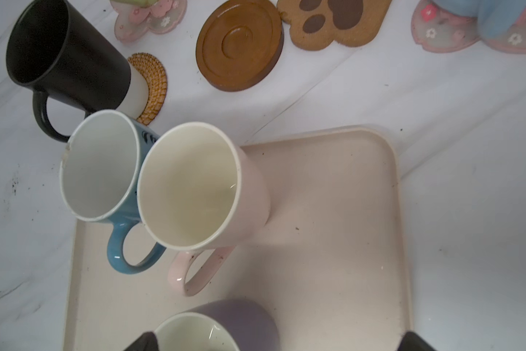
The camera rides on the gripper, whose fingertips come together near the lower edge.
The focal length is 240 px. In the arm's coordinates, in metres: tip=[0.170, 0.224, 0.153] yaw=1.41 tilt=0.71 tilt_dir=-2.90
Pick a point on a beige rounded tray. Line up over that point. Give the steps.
Beige rounded tray: pixel (320, 268)
Where the gripper would land: (321, 292)
Error right in the picture ≈ 0.000 m
Error up in the picture ≈ 0.020 m
Picture right, in the arm's axes = (cos(yaw), sin(yaw)) = (cos(1.41), sin(1.41)) = (0.160, 0.987)
Picture up, in the arm's axes = (-sin(yaw), cos(yaw)) = (-0.987, 0.160)
Move = error right · picture right + error up · picture up = 0.000 · (0.160, 0.987) + 0.020 · (-0.987, 0.160) = (-0.020, 0.003) m
Target = tip + move = (0.170, 0.224) + (-0.020, 0.003) = (0.150, 0.227) m
Length of the move = √((-0.020)² + 0.003²) = 0.02022 m
Lined up to begin with (within 0.02 m)? 0.02022 ≥ 0.02, so no
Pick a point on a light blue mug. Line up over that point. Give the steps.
Light blue mug: pixel (109, 144)
Where the gripper would land: (321, 292)
Error right in the picture ≈ -0.171 m
Error up in the picture ≈ 0.121 m
Picture right, in the arm's axes = (cos(yaw), sin(yaw)) = (cos(1.41), sin(1.41)) = (0.160, 0.987)
Picture up, in the arm's axes = (-sin(yaw), cos(yaw)) = (-0.987, 0.160)
Move = error right · picture right + error up · picture up = -0.171 · (0.160, 0.987) + 0.121 · (-0.987, 0.160) = (-0.147, -0.149) m
Target = tip + move = (0.170, 0.224) + (-0.147, -0.149) = (0.023, 0.075) m
Length of the move = √((-0.147)² + (-0.149)²) = 0.209 m
Lined up to begin with (within 0.02 m)? 0.209 ≥ 0.02, so no
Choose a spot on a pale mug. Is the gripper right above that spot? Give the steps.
Pale mug: pixel (187, 176)
Where the gripper would land: (321, 292)
Error right in the picture ≈ -0.097 m
Error up in the picture ≈ 0.092 m
Picture right, in the arm's axes = (cos(yaw), sin(yaw)) = (cos(1.41), sin(1.41)) = (0.160, 0.987)
Picture up, in the arm's axes = (-sin(yaw), cos(yaw)) = (-0.987, 0.160)
Move = error right · picture right + error up · picture up = -0.097 · (0.160, 0.987) + 0.092 · (-0.987, 0.160) = (-0.106, -0.081) m
Target = tip + move = (0.170, 0.224) + (-0.106, -0.081) = (0.064, 0.143) m
Length of the move = √((-0.106)² + (-0.081)²) = 0.133 m
Lined up (within 0.02 m)? 0.133 ≥ 0.02, so no
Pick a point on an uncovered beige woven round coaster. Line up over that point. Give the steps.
Uncovered beige woven round coaster: pixel (143, 61)
Where the gripper would land: (321, 292)
Error right in the picture ≈ -0.229 m
Error up in the picture ≈ 0.274 m
Picture right, in the arm's axes = (cos(yaw), sin(yaw)) = (cos(1.41), sin(1.41)) = (0.160, 0.987)
Picture up, in the arm's axes = (-sin(yaw), cos(yaw)) = (-0.987, 0.160)
Move = error right · picture right + error up · picture up = -0.229 · (0.160, 0.987) + 0.274 · (-0.987, 0.160) = (-0.307, -0.182) m
Target = tip + move = (0.170, 0.224) + (-0.307, -0.182) = (-0.137, 0.042) m
Length of the move = √((-0.307)² + (-0.182)²) = 0.357 m
Lined up to begin with (within 0.02 m)? 0.357 ≥ 0.02, so no
